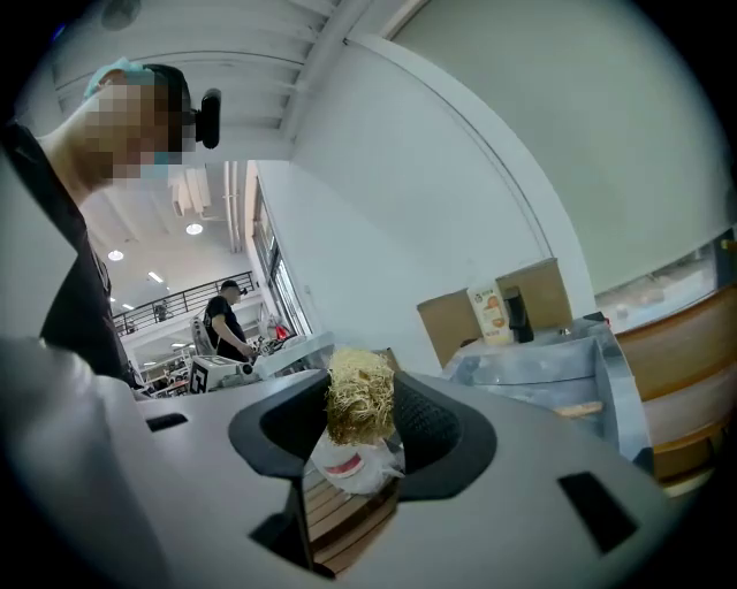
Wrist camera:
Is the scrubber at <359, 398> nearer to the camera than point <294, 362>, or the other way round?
The scrubber at <359, 398>.
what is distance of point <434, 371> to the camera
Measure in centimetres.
Roughly 87.6 cm.
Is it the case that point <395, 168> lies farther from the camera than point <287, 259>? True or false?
False.
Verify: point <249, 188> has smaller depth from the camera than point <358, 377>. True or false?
False.
